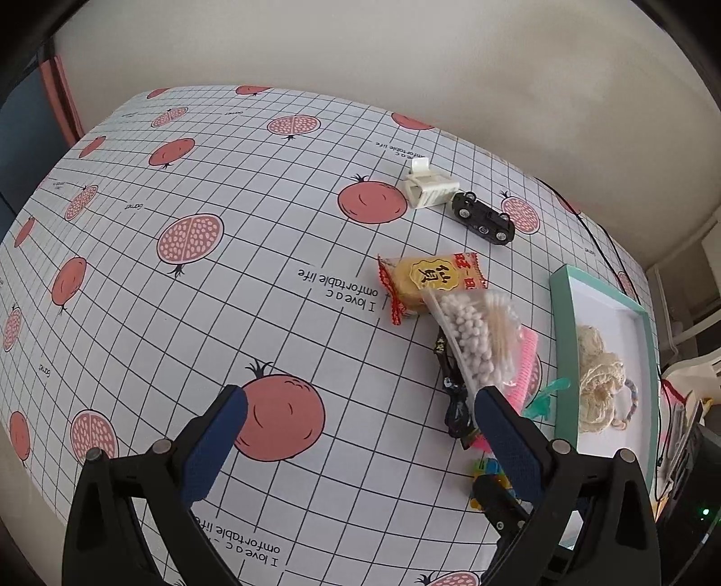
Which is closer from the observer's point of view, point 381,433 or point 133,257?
point 381,433

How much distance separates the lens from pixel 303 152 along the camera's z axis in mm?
286

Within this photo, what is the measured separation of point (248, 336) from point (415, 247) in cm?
16.5

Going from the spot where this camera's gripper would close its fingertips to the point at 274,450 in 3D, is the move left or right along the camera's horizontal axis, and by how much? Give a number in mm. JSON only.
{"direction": "left", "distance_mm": 58}

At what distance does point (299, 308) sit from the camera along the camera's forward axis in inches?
8.28

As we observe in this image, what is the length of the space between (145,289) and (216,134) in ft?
0.801

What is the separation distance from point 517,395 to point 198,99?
2.077ft

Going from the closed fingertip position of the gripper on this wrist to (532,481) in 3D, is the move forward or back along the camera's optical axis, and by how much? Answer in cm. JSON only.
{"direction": "back", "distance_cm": 7.1}

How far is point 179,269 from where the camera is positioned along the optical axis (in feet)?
0.680

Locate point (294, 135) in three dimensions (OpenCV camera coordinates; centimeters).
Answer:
(-8.4, -22.4, 29.9)

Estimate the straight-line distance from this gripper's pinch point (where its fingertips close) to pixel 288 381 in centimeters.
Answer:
7.7

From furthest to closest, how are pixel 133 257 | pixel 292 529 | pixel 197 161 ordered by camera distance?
pixel 197 161 > pixel 133 257 > pixel 292 529

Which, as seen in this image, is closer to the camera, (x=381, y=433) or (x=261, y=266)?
(x=381, y=433)

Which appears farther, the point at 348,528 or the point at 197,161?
the point at 197,161

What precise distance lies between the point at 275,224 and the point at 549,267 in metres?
0.310

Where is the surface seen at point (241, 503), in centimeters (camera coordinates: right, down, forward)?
(-8.3, 13.5, 14.6)

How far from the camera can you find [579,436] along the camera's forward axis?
0.194m

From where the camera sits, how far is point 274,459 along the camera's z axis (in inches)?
6.47

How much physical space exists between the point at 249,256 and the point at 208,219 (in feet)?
0.222

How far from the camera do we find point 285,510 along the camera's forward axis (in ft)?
0.492

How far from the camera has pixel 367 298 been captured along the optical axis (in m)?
0.222

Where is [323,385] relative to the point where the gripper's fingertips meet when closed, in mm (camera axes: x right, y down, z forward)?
(-25, 18, 60)

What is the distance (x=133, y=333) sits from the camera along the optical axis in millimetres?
178

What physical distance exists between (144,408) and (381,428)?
185mm

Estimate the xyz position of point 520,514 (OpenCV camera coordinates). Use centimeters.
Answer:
(8.4, 10.7, 9.7)

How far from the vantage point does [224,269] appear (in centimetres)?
21.4

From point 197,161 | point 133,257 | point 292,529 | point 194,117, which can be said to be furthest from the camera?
point 194,117
